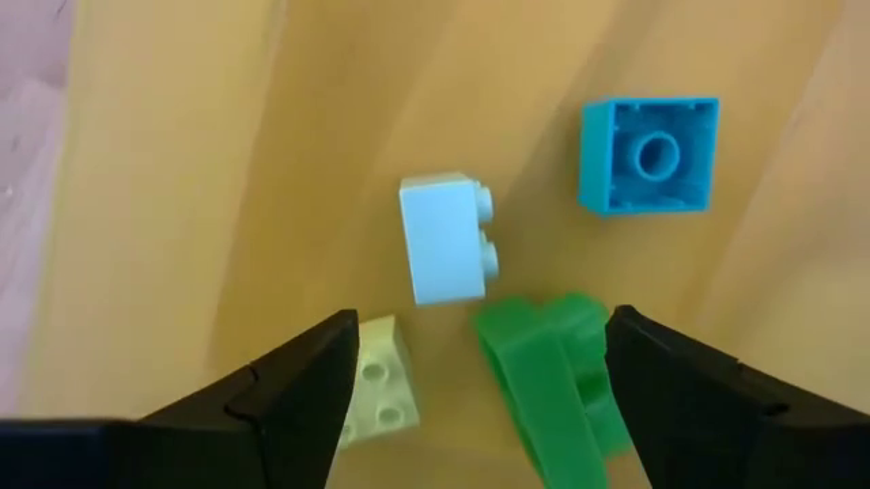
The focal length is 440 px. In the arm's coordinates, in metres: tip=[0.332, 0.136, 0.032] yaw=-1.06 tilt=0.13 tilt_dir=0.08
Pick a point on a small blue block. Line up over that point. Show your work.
Small blue block: at (647, 137)
Spot straight below the gripper: (473, 308)
Offset right in the image ≈ 0.050 m
Offset up in the image ≈ 0.046 m
Image right, in the arm's axes = (cos(yaw), sin(yaw)) = (cos(-1.06), sin(-1.06)) = (0.489, -0.872)
Image up, in the arm's axes = (-sin(yaw), cos(yaw)) = (0.872, 0.489)
Move = offset right * image right + offset up * image up = 0.050 * (0.489, -0.872) + 0.046 * (0.872, 0.489) = (0.065, -0.021) m
Target = tip + move = (0.332, 0.136) + (0.065, -0.021) = (0.397, 0.115) m
Distance to move = sqrt(0.065^2 + (-0.021)^2) = 0.068 m
Lined up already (within 0.02 m)? 0.068 >= 0.02, so no
